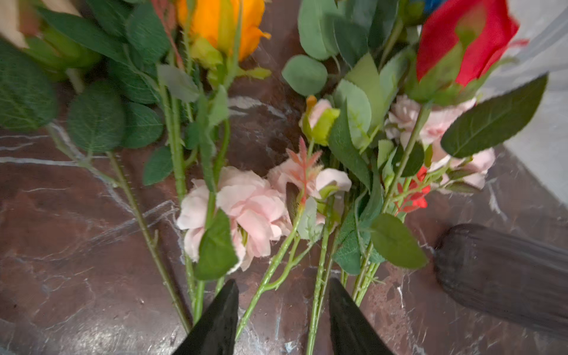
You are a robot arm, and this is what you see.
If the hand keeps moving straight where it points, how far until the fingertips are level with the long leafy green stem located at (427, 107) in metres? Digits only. 0.089
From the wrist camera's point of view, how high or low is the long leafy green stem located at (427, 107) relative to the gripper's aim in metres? up by 0.065
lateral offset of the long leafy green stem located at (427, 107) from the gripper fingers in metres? right by 0.107
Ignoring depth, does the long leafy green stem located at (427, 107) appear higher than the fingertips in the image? yes
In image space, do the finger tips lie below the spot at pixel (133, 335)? no
